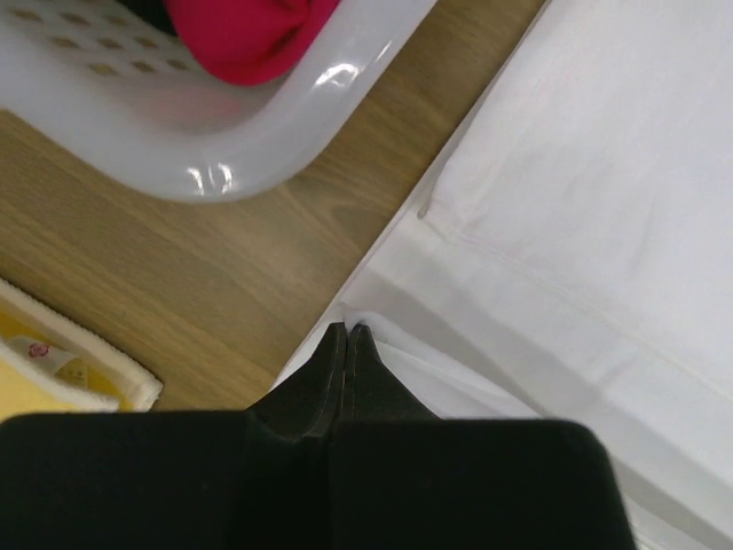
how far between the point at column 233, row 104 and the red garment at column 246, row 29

2.0 centimetres.

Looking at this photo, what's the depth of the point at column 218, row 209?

20.5 centimetres.

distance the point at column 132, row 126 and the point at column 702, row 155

20.2 centimetres.

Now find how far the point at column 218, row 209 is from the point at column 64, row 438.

18.3 centimetres.

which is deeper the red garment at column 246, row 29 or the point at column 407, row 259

The point at column 407, row 259.

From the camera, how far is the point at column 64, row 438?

3.3 centimetres.

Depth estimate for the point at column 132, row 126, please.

9.4 centimetres.

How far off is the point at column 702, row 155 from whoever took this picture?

17.7 centimetres.

